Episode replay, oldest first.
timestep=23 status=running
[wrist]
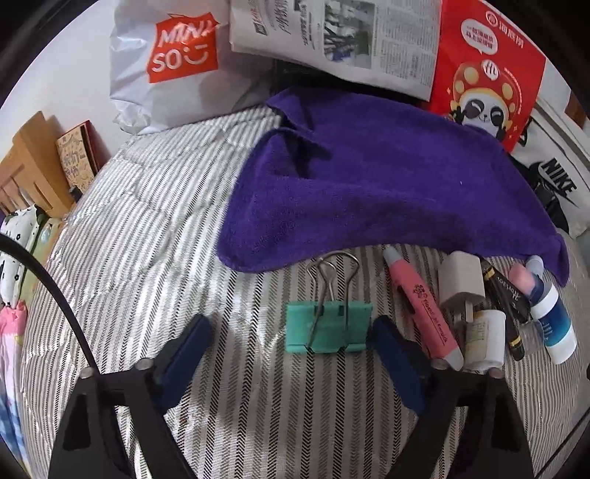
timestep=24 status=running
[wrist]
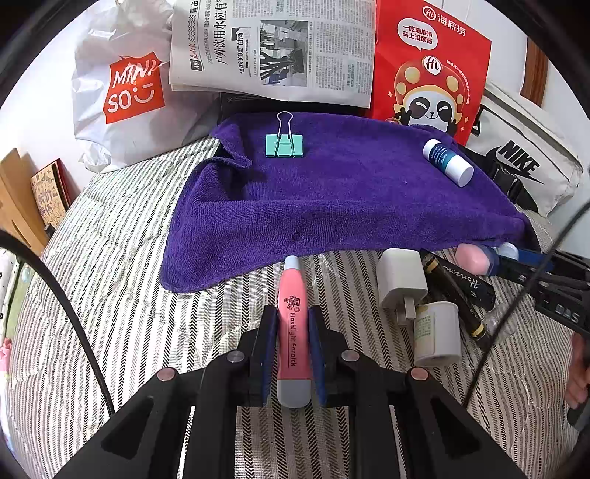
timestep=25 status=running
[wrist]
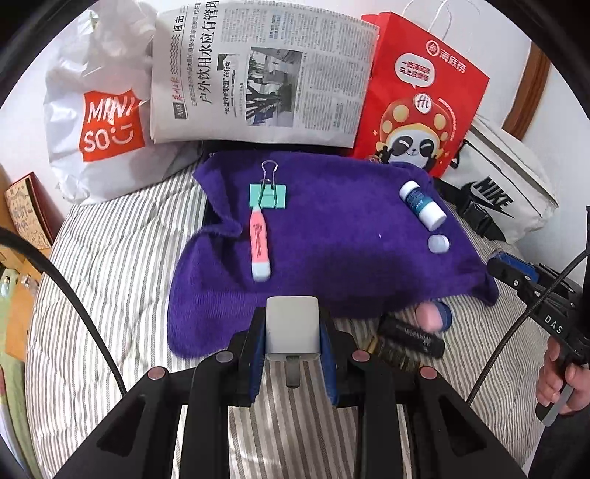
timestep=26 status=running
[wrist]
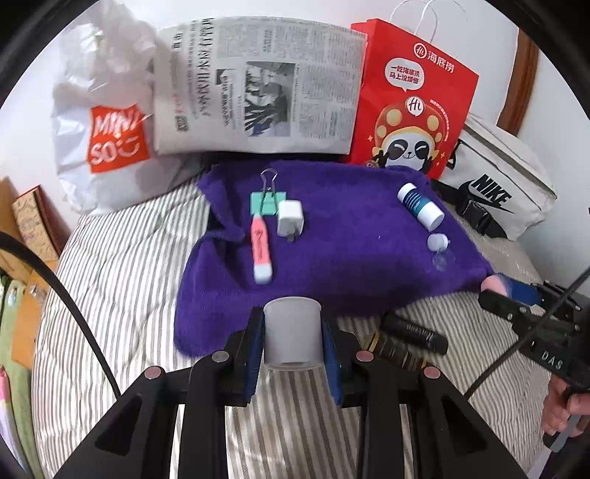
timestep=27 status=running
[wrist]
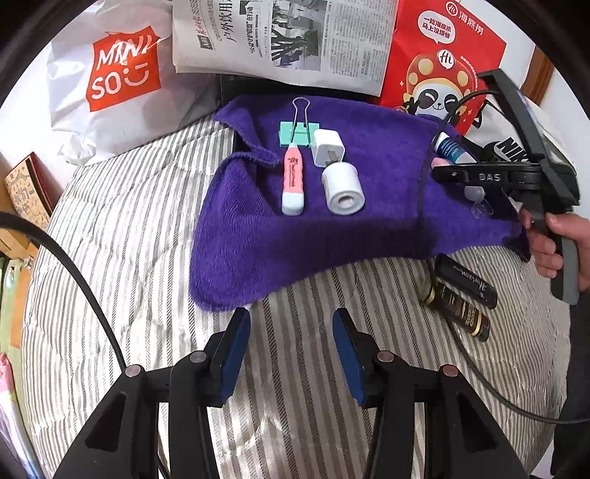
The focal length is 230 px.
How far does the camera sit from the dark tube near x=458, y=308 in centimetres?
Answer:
13.3 centimeters
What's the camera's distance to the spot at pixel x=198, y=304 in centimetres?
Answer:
12.5 centimeters
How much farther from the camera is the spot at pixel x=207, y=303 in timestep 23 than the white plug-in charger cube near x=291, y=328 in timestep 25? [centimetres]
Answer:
2.1 centimeters
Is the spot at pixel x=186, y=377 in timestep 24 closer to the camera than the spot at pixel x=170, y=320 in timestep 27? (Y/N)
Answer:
Y
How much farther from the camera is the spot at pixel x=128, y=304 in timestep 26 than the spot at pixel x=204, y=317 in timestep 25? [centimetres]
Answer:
3.2 centimeters
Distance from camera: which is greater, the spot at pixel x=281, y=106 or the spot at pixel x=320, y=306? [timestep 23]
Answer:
the spot at pixel x=281, y=106
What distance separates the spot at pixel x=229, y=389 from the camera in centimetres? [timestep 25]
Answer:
6.7 centimeters
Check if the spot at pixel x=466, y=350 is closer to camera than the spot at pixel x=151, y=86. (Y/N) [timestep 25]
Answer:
N
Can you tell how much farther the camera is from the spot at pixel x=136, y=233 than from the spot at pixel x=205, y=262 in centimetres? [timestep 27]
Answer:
2.6 centimeters
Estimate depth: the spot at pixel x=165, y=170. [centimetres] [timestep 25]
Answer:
25.7 centimeters
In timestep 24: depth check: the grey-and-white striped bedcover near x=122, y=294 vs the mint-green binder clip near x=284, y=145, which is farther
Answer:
the mint-green binder clip
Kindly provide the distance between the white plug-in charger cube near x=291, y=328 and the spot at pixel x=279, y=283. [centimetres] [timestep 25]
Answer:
10.0 centimeters
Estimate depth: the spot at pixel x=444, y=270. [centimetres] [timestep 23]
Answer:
12.0 centimeters
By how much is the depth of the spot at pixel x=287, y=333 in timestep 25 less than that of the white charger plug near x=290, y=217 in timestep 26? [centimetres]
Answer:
13.1 centimeters
